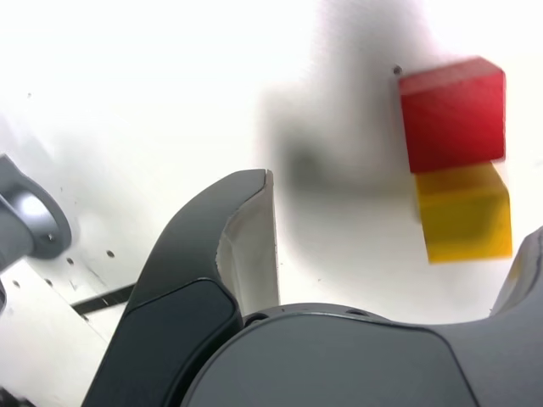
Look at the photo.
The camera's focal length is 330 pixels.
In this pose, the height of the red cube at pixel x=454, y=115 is 0.042 m.
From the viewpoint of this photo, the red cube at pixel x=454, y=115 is 0.144 m away.
